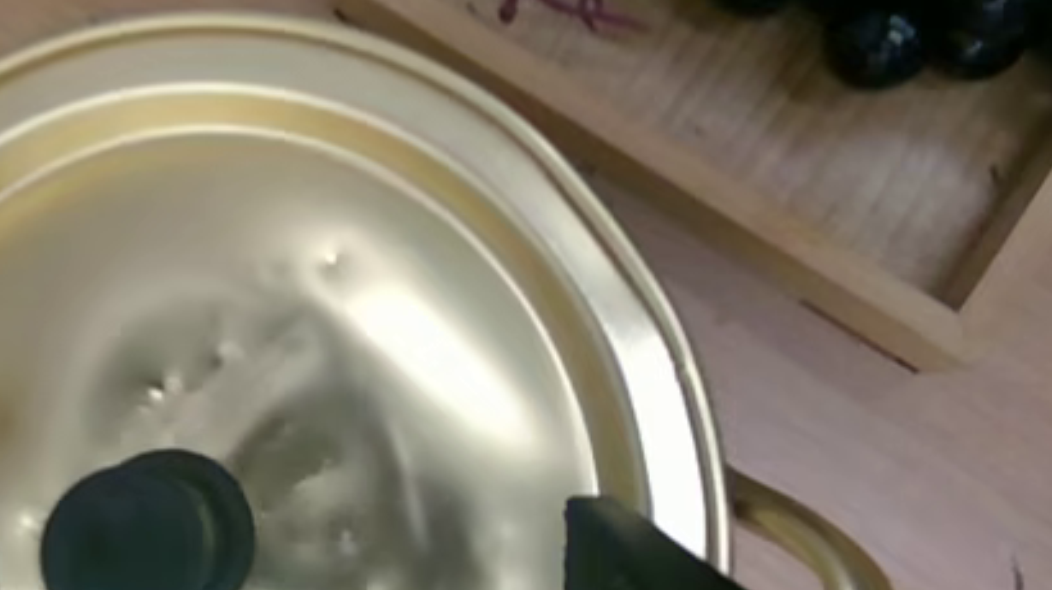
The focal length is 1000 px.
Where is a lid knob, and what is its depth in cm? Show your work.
Pixel: (147, 545)
Opposite edges: (41, 566), (252, 524)
Size in the image = √((252 - 41)² + (566 - 524)²) = 215 px
Real size ≈ 3.2 cm
Depth = focal length · real size / size in the image = 1000 · 3.2 / 215 = 14.9 cm
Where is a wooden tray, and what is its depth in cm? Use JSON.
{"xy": [907, 206], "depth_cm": 21.7}
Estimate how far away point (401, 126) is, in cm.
16.5
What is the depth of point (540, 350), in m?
0.16
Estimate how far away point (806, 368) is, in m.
0.22
